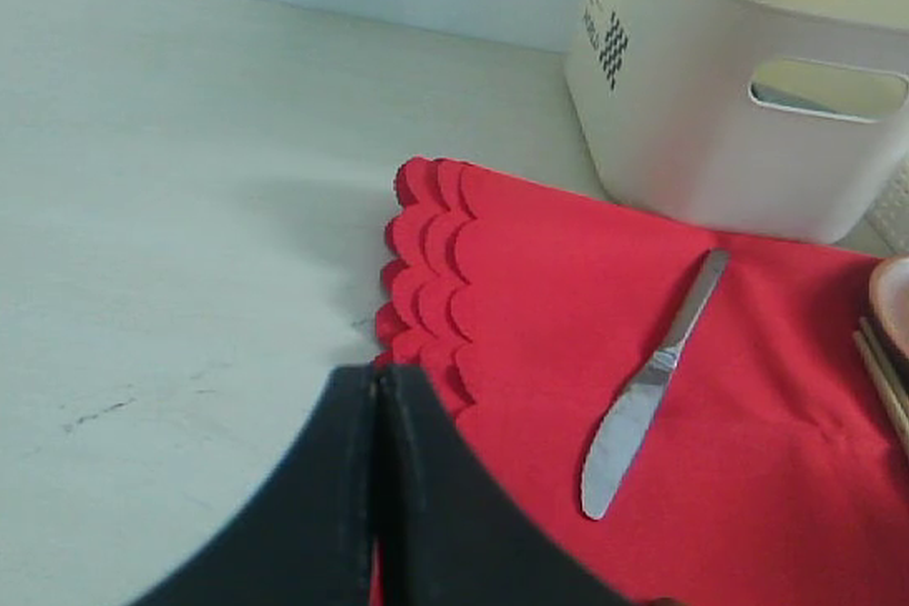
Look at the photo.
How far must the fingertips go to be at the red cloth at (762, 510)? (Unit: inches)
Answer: Roughly 10.8 in.
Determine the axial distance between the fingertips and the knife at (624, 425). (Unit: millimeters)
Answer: Roughly 197 mm.
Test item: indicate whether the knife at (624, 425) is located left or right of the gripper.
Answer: For the knife at (624, 425), it's right.
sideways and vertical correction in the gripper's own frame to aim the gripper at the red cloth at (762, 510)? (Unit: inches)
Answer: The gripper should go 6.0 in to the right and 6.2 in down.
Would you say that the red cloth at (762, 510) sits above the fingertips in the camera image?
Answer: No.
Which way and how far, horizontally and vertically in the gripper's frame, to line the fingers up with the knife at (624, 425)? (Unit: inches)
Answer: The alignment correction needed for the knife at (624, 425) in gripper coordinates is 4.1 in to the right and 5.5 in down.
